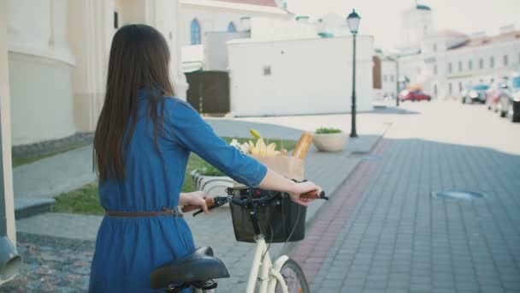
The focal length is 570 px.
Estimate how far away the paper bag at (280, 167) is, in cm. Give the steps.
Edges: (254, 157), (304, 174)
Actual size ≈ 24.8 cm
Size in pixels = sqrt((304 - 254)^2 + (174 - 157)^2) = 53 px
Depth = focal length * actual size / size in pixels = 570 * 24.8 / 53 = 266.7 cm
